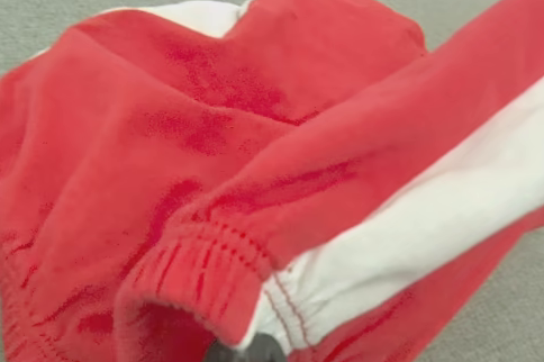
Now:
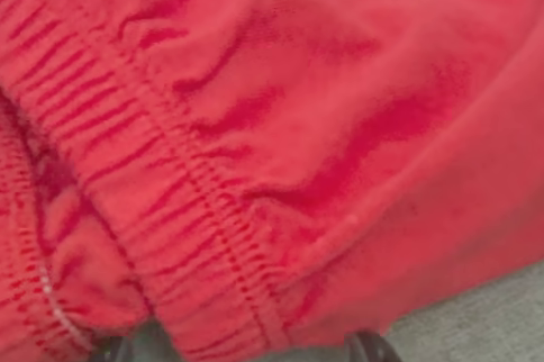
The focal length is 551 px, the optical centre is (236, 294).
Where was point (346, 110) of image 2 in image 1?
[173, 180]
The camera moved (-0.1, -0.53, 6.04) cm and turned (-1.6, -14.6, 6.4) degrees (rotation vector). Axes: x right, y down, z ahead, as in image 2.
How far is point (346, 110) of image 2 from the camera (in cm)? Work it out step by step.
In image 1: (173, 180)
Lens distortion: small
Without the rotation = (173, 180) rotated by (1.6, 14.6, -6.4) degrees = (301, 164)
Disparity in y = 164 − 110 = 54 px
Pixels from centre = 164 − 294 = -130 px
Depth = (focal length × move down − pixels from centre × move ahead) / disparity = (551 × (-0.53) − (-130) × 6.04) / 54 = (-292.03 − (-785.2)) / 54 = 493.17 / 54 = 9.1 cm
